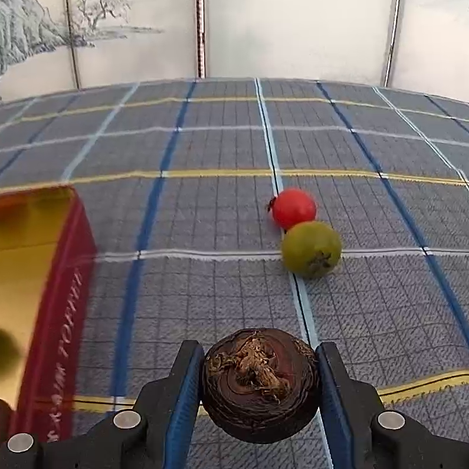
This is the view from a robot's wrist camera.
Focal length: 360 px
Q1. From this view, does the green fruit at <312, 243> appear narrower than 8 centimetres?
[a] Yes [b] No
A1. a

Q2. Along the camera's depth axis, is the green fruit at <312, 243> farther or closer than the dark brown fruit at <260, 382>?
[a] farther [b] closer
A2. a

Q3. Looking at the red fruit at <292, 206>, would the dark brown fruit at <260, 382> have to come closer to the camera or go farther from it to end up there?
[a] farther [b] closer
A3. a

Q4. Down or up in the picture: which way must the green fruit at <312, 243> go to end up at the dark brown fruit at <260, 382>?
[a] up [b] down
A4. b

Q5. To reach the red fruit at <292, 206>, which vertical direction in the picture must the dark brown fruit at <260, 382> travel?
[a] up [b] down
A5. a

